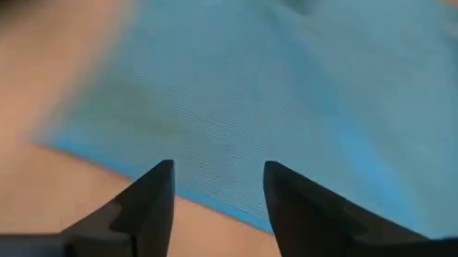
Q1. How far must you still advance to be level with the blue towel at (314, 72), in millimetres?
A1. Approximately 127 millimetres.

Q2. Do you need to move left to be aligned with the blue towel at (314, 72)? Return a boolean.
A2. False

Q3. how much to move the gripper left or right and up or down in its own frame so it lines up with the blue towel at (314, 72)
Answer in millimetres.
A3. Right 80 millimetres / up 21 millimetres.

